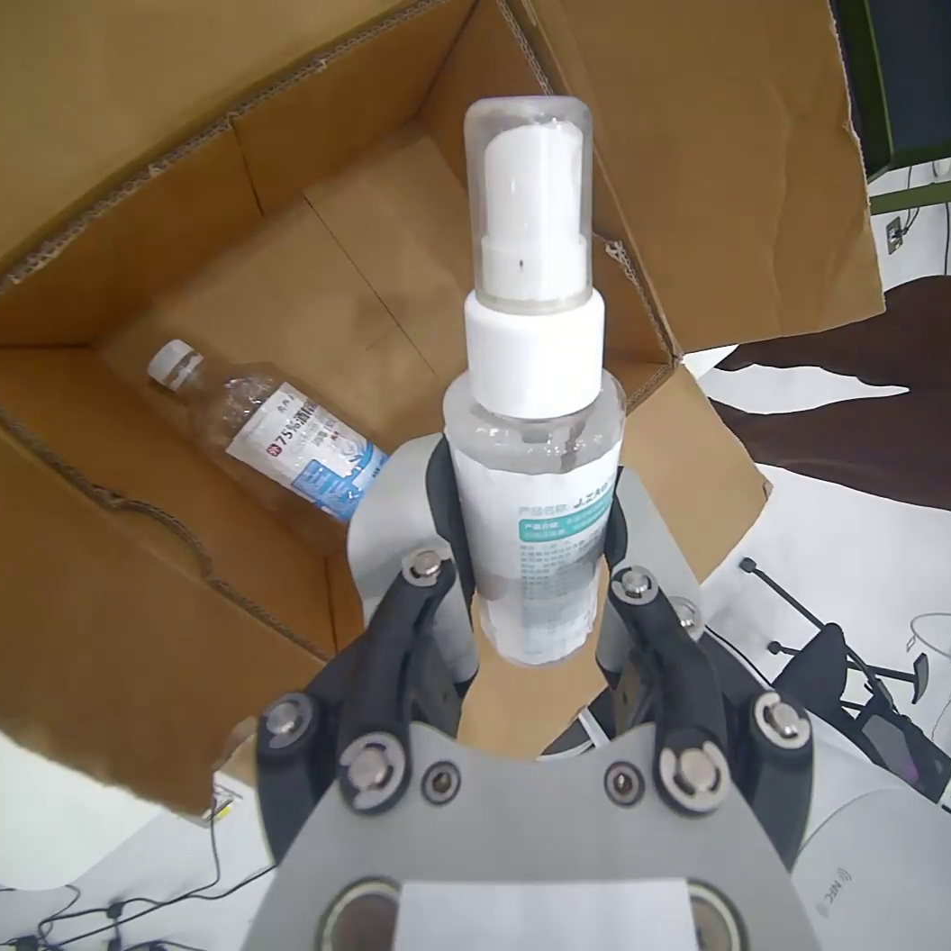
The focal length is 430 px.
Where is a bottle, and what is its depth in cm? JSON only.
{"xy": [535, 417], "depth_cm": 9.1}
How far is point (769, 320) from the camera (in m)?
0.25
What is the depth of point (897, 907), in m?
0.27
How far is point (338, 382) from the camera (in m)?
0.34
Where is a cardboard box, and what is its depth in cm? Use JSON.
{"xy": [242, 193], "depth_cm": 23.1}
